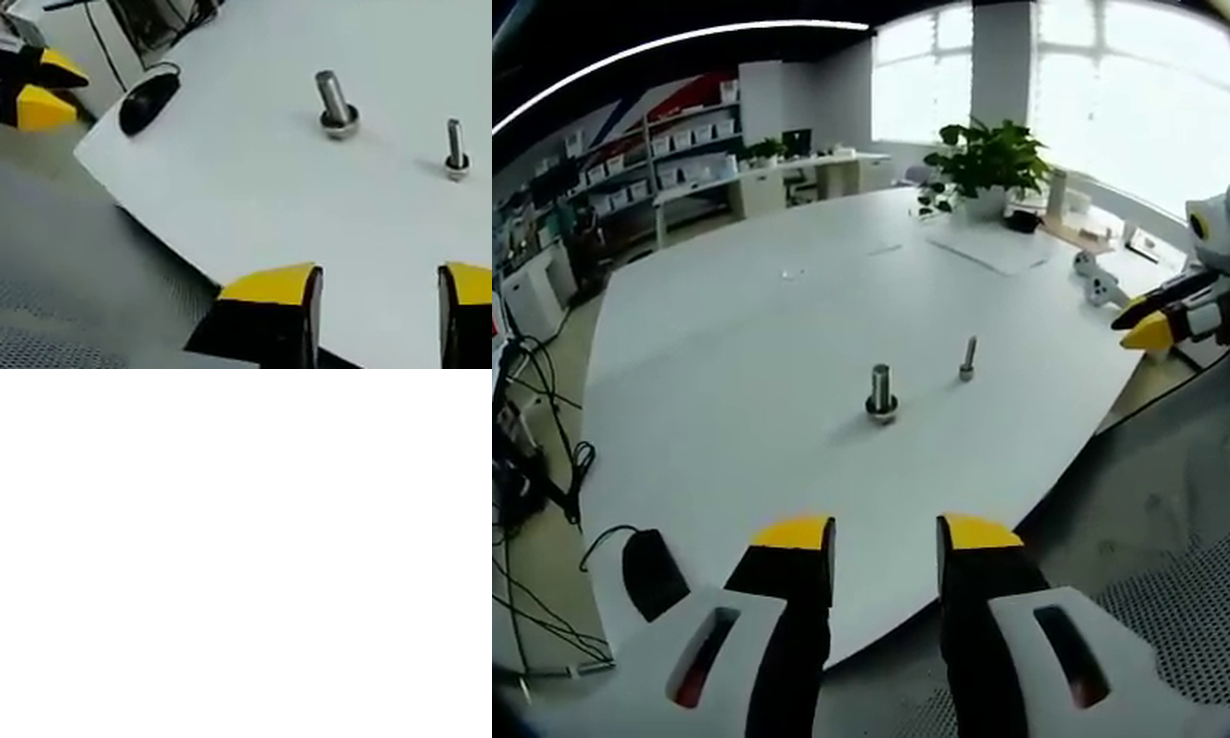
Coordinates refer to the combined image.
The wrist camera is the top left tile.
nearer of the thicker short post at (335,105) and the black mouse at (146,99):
the thicker short post
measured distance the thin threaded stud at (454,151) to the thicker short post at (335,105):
0.118 meters
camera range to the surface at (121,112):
0.533 meters
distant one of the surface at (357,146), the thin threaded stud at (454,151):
the surface at (357,146)
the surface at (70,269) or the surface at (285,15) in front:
the surface at (70,269)
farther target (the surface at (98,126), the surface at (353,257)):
the surface at (98,126)
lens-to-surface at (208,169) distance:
0.419 meters
